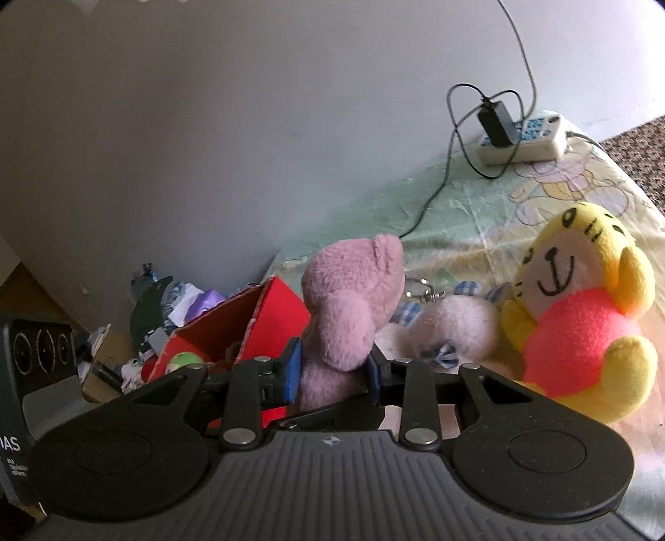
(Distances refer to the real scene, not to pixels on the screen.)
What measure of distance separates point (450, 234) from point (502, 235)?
0.272ft

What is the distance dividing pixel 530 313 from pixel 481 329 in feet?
0.137

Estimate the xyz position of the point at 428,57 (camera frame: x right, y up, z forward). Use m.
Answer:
(0.174, 0.394, 0.457)

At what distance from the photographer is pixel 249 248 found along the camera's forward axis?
35.05 inches

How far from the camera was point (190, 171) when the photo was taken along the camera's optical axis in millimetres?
747

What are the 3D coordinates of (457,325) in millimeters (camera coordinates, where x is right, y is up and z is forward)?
(95, -43, 224)

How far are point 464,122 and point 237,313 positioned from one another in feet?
1.774

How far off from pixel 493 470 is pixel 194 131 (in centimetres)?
81.9

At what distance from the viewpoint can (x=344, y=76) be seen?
0.521 metres

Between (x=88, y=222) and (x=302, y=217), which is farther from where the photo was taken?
(x=88, y=222)

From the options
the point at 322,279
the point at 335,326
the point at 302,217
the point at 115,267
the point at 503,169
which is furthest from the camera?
the point at 115,267

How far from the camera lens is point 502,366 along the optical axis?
0.206 metres

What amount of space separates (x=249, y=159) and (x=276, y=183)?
91 millimetres

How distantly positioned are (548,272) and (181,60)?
0.783m

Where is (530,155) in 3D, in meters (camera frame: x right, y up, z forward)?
(0.296, 0.172, 0.377)

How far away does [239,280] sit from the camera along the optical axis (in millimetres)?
1000

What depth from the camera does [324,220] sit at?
2.512 ft

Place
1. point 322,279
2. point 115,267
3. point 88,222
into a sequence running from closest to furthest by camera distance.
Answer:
point 322,279
point 88,222
point 115,267

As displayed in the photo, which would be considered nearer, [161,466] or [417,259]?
[161,466]

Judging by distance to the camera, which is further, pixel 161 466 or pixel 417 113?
pixel 417 113

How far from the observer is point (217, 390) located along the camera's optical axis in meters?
0.082

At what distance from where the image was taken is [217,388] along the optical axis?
8.3 cm

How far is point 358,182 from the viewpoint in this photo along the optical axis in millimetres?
675
